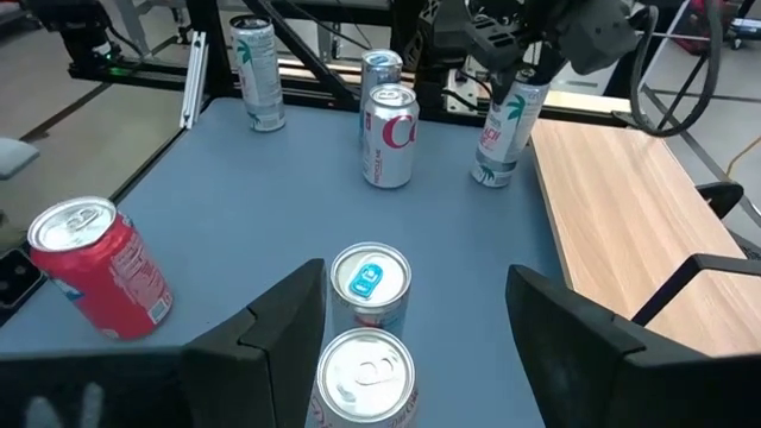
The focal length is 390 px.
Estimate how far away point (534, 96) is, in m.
0.430
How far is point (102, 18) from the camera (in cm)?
65.9
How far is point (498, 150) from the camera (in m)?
0.492
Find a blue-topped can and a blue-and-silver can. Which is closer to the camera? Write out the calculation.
Blue-topped can: pixel (371, 272), depth: about 25.0 cm
Blue-and-silver can: pixel (382, 60), depth: about 49.7 cm
Depths: 25.0 < 49.7
Closer to the camera: blue-topped can
